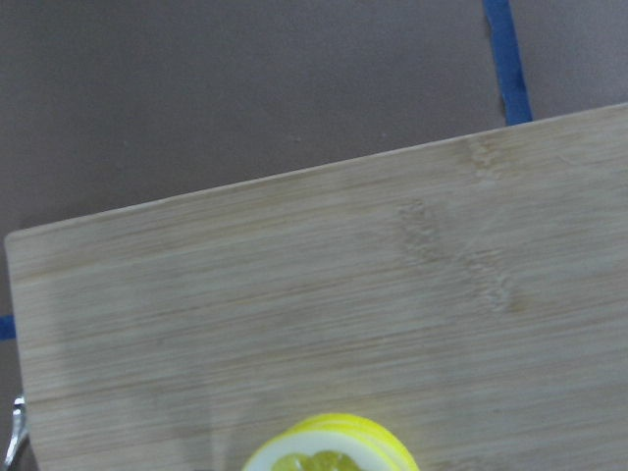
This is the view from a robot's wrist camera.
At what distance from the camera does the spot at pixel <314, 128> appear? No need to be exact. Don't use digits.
Nineteen centimetres.

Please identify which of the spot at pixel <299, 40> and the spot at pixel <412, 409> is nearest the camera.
The spot at pixel <412, 409>.

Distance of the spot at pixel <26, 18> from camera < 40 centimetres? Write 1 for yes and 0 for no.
1

